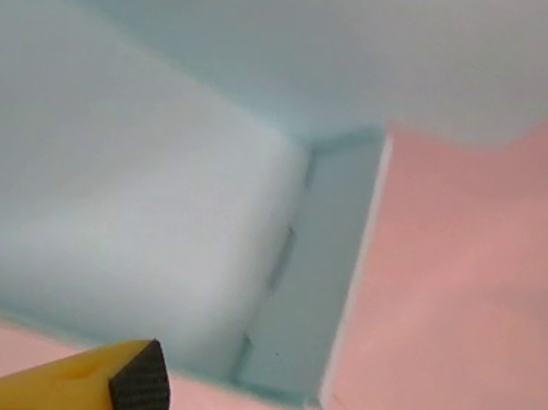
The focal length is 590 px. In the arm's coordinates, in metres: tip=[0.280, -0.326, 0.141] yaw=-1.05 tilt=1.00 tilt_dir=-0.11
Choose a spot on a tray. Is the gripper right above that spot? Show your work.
Tray: pixel (252, 15)
Where the gripper would land: (100, 349)
Gap right in the image ≈ 0.022 m
Gap up in the image ≈ 0.105 m
Image right, in the arm's axes = (cos(yaw), sin(yaw)) = (cos(-1.05), sin(-1.05)) = (0.498, -0.867)
Image up, in the arm's axes = (-sin(yaw), cos(yaw)) = (0.867, 0.498)
Move = gap right × image right + gap up × image up = 0.022 × (0.498, -0.867) + 0.105 × (0.867, 0.498) = (0.102, 0.033) m
New position = tip + move = (0.280, -0.326) + (0.102, 0.033) = (0.382, -0.293) m
Length of the move = √(0.102² + 0.033²) = 0.107 m
Lined up (within 0.02 m)? 0.107 ≥ 0.02, so no
